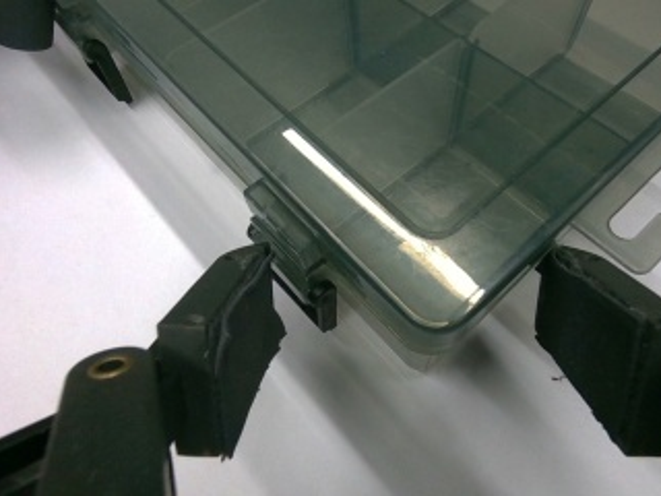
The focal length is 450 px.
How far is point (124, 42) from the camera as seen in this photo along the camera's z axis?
114 millimetres

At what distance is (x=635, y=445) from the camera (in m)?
0.06

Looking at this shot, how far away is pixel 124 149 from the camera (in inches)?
6.50

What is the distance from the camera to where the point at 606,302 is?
69 mm

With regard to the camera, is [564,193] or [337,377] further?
[337,377]

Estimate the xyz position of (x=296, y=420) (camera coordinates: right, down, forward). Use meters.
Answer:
(-0.008, 0.044, 0.116)

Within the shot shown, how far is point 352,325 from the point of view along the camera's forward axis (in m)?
0.12

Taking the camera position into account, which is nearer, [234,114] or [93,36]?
[234,114]

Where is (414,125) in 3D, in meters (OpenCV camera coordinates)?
(0.019, -0.027, 0.099)

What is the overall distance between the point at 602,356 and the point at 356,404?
6.4cm

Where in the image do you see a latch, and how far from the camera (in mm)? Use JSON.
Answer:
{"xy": [294, 257], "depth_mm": 86}

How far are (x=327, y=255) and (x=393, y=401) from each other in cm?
5.0

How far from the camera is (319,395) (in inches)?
4.65

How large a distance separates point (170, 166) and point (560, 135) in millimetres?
124

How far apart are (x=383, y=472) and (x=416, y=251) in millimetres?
59

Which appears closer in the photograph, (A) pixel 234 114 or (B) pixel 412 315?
(B) pixel 412 315

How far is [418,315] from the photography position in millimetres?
79

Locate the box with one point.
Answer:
[428,125]

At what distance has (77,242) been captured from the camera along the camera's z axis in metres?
0.15
